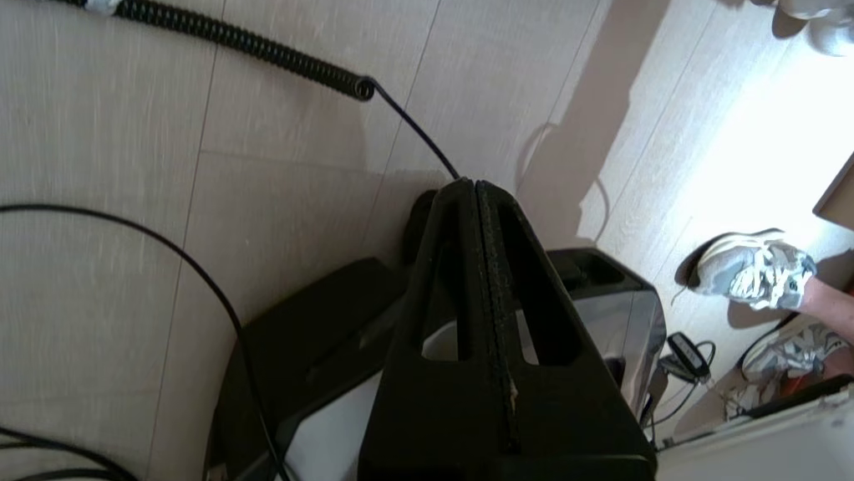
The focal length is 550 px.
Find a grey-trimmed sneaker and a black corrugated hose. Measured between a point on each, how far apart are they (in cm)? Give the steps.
Grey-trimmed sneaker: pixel (754, 270), depth ~ 96.5 cm
Black corrugated hose: pixel (160, 17), depth ~ 45.1 cm
Difference in the image plane ~ 84.5 cm
Depth difference = 96.5 - 45.1 = 51.4 cm
Distance = sqrt(difference in the image plane**2 + depth difference**2) = sqrt(84.5**2 + 51.4**2) = 98.9 cm
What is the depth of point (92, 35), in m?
0.454
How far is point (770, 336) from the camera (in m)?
1.308
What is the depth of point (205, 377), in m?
0.689
